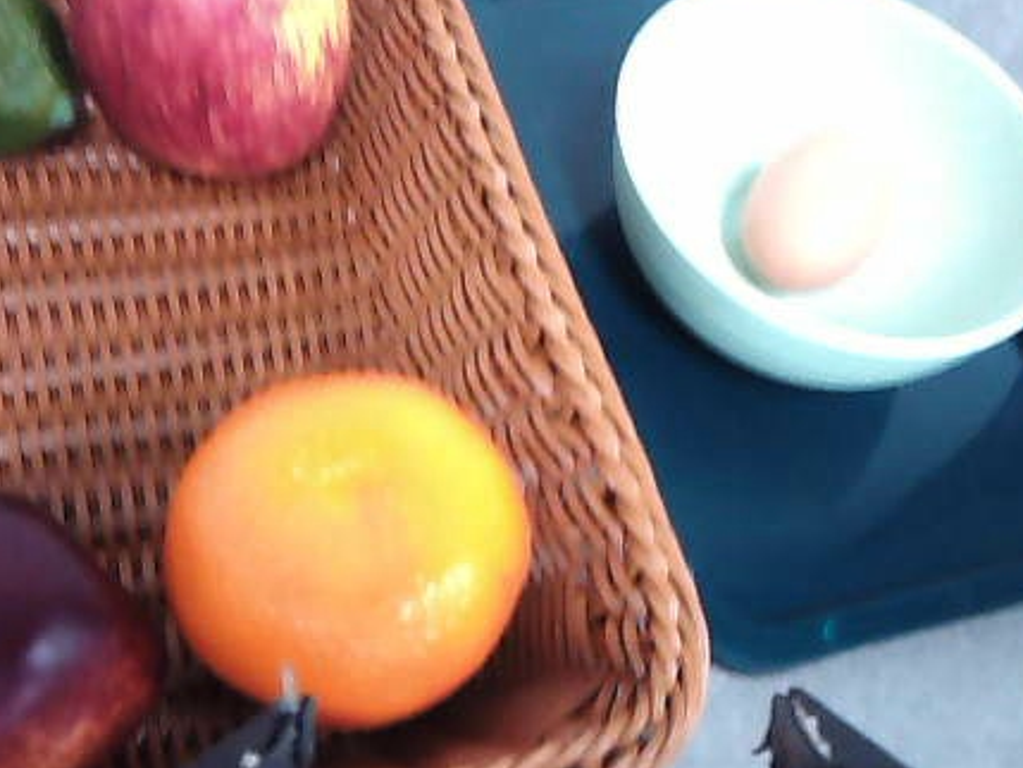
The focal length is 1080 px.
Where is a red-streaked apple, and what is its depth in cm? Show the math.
Location: (213, 32)
Opposite edges: (72, 35), (349, 35)
Size in the image = 349 - 72 = 277 px
Actual size ≈ 6.8 cm
Distance from the camera = focal length × actual size / size in the image = 1080 × 6.8 / 277 = 26.5 cm
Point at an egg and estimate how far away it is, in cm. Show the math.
Location: (821, 203)
Opposite edges: (750, 257), (889, 165)
Size in the image = √((889 - 750)² + (257 - 165)²) = 167 px
Actual size ≈ 5.6 cm
Distance from the camera = focal length × actual size / size in the image = 1080 × 5.6 / 167 = 36.2 cm
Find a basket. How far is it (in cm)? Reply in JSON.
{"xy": [32, 325], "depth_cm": 28.5}
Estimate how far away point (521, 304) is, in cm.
26.5
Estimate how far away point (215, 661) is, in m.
0.222
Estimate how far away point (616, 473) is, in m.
0.243
